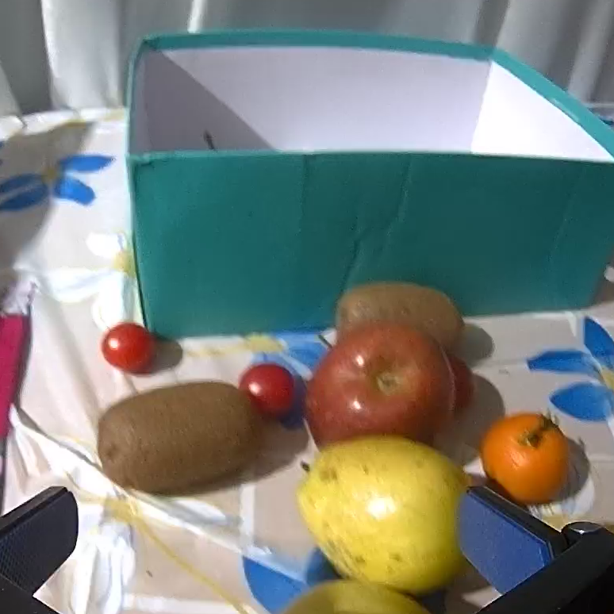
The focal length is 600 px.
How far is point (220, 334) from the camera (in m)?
0.319
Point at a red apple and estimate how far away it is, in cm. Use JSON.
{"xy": [384, 380], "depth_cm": 24.1}
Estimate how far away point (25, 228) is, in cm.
39.0
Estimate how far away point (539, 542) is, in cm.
9.9
